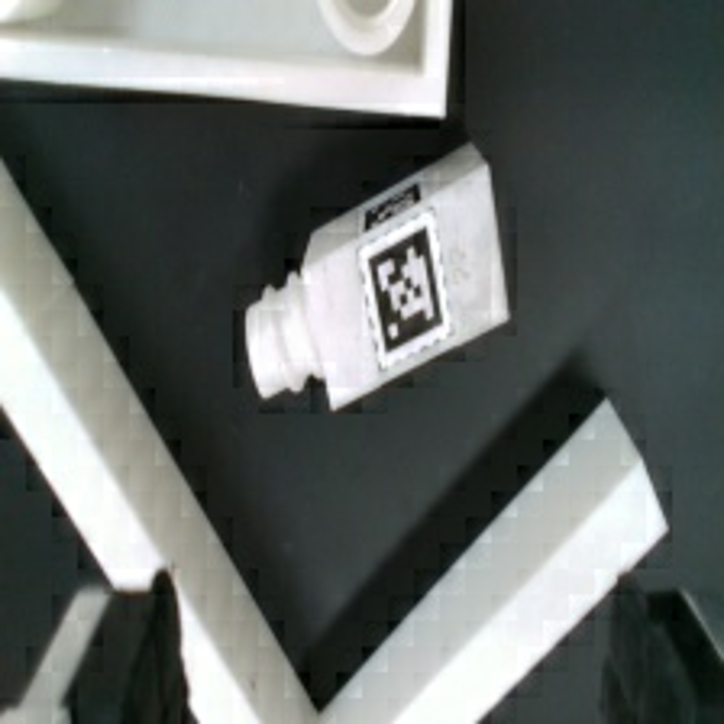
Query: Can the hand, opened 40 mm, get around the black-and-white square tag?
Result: yes
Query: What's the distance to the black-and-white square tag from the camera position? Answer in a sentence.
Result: It's 166 mm away.
